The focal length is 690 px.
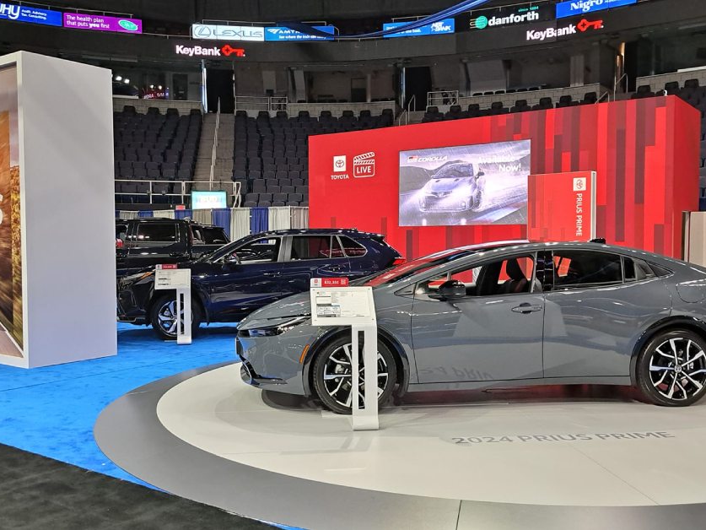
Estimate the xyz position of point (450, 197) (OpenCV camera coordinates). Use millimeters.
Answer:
(1938, -1340, 13779)

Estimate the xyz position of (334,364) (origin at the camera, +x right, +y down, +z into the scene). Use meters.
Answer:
(-0.13, 0.72, 4.98)

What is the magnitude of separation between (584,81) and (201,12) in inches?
672

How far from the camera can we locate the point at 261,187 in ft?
78.7

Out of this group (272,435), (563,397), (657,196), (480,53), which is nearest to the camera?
(272,435)

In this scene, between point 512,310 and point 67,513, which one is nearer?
point 67,513

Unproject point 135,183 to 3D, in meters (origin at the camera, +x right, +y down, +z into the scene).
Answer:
(-7.26, -2.71, 22.96)

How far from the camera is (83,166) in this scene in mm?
7784

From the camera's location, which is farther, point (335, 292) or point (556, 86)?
point (556, 86)

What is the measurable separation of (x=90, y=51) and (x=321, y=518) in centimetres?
2843

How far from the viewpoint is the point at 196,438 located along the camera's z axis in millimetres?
4520

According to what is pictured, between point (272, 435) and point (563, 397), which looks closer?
point (272, 435)

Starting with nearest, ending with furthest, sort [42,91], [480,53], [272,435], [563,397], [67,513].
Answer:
[67,513] < [272,435] < [563,397] < [42,91] < [480,53]

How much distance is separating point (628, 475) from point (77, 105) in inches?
265

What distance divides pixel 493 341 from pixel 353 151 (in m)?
11.0

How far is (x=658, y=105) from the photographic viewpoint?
11453 mm

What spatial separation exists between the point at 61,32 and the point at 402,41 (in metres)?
13.6

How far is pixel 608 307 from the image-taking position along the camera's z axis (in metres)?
5.12

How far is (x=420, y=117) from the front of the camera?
94.1 feet

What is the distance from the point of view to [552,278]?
521 cm

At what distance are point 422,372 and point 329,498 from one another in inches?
67.2

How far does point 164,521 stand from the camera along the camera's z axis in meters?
3.12

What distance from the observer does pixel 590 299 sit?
16.8 ft
